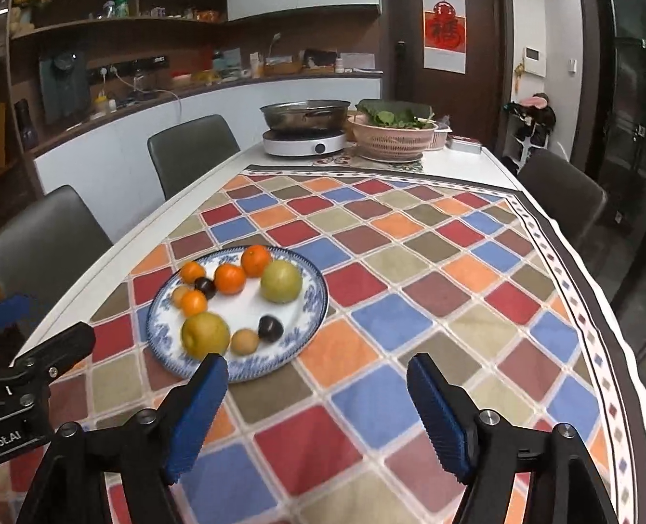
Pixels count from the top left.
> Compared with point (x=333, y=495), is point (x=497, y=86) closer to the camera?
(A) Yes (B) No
B
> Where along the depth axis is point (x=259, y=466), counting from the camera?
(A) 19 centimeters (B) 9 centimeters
A
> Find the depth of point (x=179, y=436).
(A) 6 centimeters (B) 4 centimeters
A
